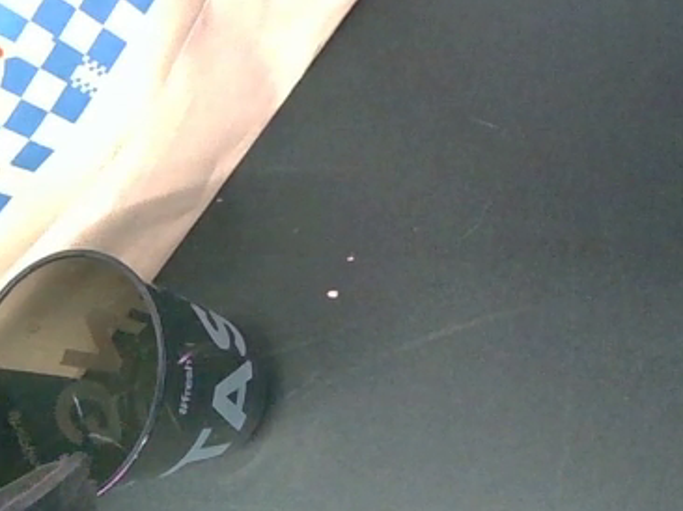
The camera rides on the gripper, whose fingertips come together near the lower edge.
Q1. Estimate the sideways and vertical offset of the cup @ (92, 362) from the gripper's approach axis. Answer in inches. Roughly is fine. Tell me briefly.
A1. The gripper should go 5 inches left and 4 inches down.

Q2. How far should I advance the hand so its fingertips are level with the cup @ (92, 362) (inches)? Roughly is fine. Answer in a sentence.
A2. The forward offset of the cup @ (92, 362) from the gripper's fingertips along the gripper's axis is 7 inches.

